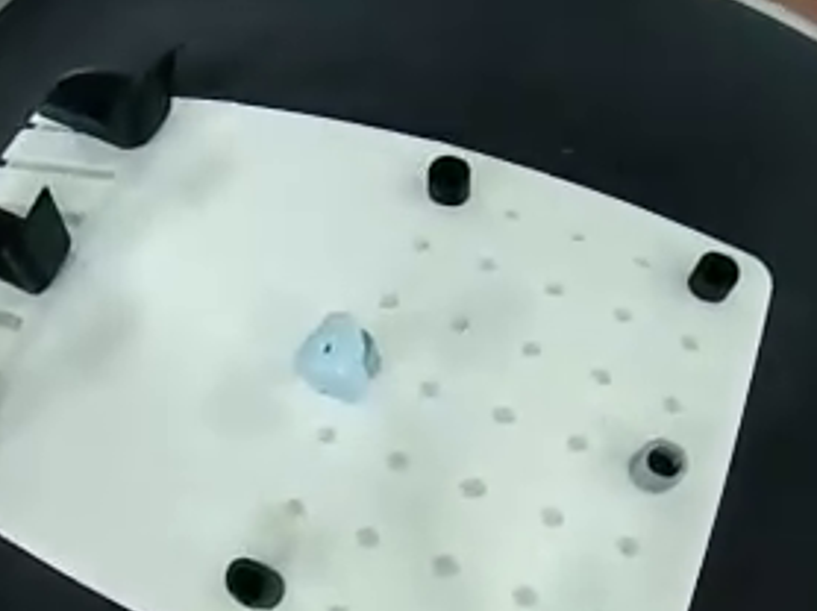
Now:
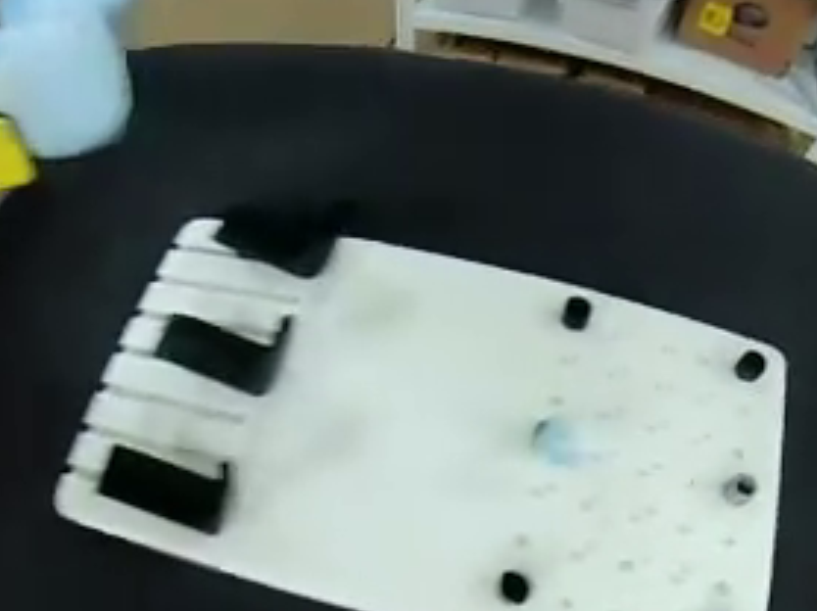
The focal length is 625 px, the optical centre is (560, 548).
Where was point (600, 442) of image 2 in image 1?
[443, 366]
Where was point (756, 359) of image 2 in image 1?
[725, 268]
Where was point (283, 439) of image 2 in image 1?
[46, 348]
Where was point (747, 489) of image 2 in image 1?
[670, 466]
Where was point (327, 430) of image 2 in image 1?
[91, 337]
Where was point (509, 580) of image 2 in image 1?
[245, 572]
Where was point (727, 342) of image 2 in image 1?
[682, 239]
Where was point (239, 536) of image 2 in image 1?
out of view
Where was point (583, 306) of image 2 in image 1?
[460, 171]
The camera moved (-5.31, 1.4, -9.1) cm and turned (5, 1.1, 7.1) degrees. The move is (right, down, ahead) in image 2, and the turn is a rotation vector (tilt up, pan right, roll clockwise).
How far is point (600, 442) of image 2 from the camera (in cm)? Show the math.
Match in image 1: (443, 366)
Lens distortion: too large to triangulate
Estimated depth ≈ 24.4 cm
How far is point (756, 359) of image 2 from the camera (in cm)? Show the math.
Match in image 1: (725, 268)
Lens distortion: too large to triangulate
Estimated depth ≈ 25.2 cm
